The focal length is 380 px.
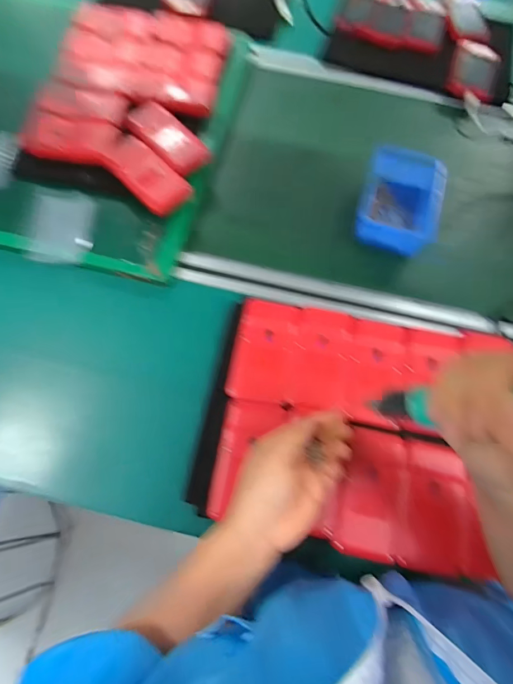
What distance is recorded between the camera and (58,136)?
21.47 inches

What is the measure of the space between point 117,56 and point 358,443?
0.684 metres

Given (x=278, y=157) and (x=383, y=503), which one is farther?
(x=278, y=157)

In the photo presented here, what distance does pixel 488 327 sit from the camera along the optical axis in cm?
50.9

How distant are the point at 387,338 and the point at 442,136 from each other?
0.507m

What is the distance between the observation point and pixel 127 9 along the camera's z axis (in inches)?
25.63

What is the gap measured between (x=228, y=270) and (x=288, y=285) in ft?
0.291

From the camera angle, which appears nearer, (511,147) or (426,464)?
(426,464)

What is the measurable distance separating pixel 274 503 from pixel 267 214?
0.417m

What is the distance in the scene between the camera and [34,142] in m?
0.545

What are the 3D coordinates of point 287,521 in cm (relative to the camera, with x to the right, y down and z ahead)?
(2.5, 14.6, 30.5)

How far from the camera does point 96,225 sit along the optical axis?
0.514 m

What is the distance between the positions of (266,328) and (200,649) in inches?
11.46

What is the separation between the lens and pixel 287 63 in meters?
0.733

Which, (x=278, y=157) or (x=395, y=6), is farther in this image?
(x=395, y=6)

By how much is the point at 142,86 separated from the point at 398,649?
0.742 meters

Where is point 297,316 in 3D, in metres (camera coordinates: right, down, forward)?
(0.048, -0.031, 0.442)

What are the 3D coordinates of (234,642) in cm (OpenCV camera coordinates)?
(-1.5, 20.4, 25.5)

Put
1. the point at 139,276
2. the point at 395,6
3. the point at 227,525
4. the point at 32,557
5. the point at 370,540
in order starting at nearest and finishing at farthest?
the point at 227,525, the point at 370,540, the point at 139,276, the point at 395,6, the point at 32,557

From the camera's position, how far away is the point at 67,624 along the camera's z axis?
1.005 meters

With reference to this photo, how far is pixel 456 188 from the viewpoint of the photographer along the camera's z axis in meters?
0.714

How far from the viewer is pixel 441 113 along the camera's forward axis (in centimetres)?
69.1

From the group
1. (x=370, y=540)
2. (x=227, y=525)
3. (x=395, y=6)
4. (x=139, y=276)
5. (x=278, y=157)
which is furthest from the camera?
(x=395, y=6)
